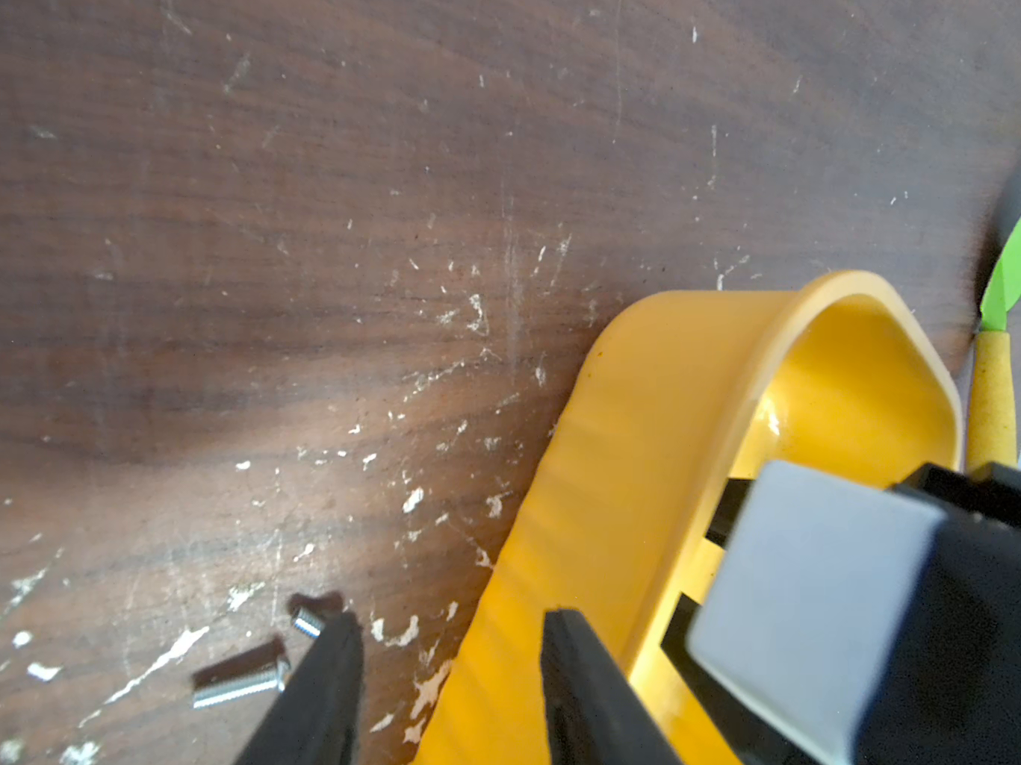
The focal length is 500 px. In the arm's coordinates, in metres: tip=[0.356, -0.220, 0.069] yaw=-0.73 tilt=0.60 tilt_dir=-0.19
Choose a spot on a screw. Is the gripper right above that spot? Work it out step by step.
Screw: at (244, 683)
Spot straight below the gripper: (347, 512)
Error right in the picture ~ -0.030 m
Error up in the picture ~ -0.039 m
Picture right, in the arm's axes = (cos(yaw), sin(yaw)) = (cos(-0.73), sin(-0.73)) = (0.745, -0.667)
Picture up, in the arm's axes = (-sin(yaw), cos(yaw)) = (0.667, 0.745)
Move = error right * picture right + error up * picture up = -0.030 * (0.745, -0.667) + (-0.039) * (0.667, 0.745) = (-0.048, -0.009) m
Target = tip + move = (0.356, -0.220) + (-0.048, -0.009) = (0.308, -0.229) m
Distance to move = sqrt((-0.048)**2 + (-0.009)**2) = 0.049 m
Lined up (within 0.02 m)? 0.049 >= 0.02, so no
